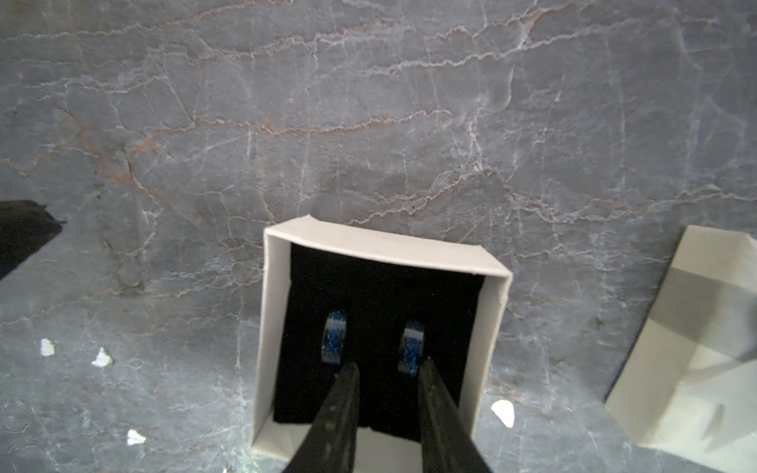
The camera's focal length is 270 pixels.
- I'm aiming for the box seen at column 682, row 398: left or right from here?
- Right
- Give me the range from the camera to the box seen at column 682, row 398.
- 0.088 meters
